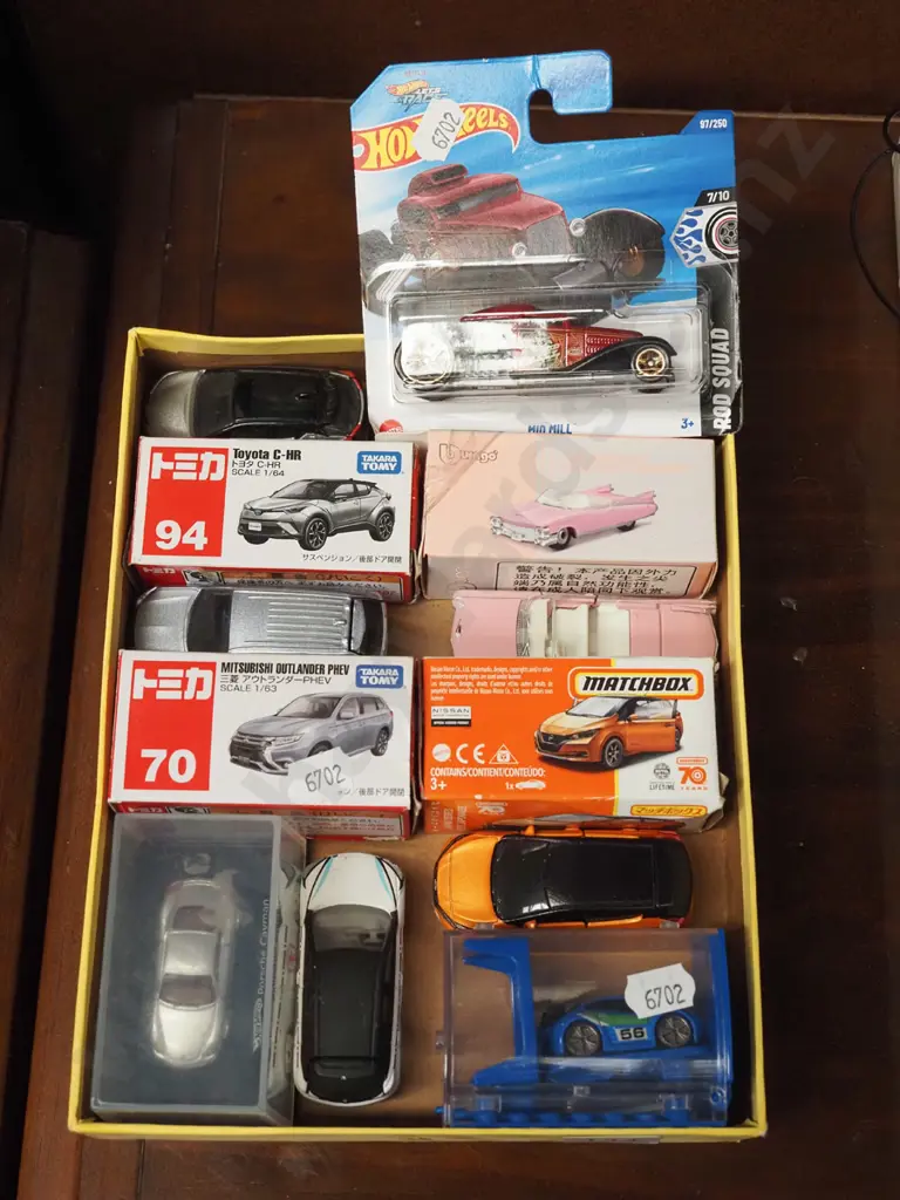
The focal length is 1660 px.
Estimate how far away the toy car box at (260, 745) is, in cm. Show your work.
Edges: (112, 739), (414, 749)
Actual size ≈ 8.3 cm
Apparent size = √((414 − 112)² + (749 − 739)²) = 302 px
Depth = focal length × actual size ÷ apparent size = 1660 × 8.3 ÷ 302 = 45.6 cm
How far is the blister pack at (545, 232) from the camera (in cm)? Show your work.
Edges: (359, 244), (738, 244)
Actual size ≈ 10.4 cm
Apparent size = 738 − 359 = 379 px
Depth = focal length × actual size ÷ apparent size = 1660 × 10.4 ÷ 379 = 45.6 cm
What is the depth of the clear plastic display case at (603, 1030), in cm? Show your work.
Edges: (444, 1029), (733, 1029)
Actual size ≈ 7.6 cm
Apparent size = 733 − 444 = 289 px
Depth = focal length × actual size ÷ apparent size = 1660 × 7.6 ÷ 289 = 43.7 cm
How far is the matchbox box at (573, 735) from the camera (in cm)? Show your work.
Edges: (421, 745), (717, 745)
Actual size ≈ 8.2 cm
Apparent size = 717 − 421 = 296 px
Depth = focal length × actual size ÷ apparent size = 1660 × 8.2 ÷ 296 = 46.0 cm
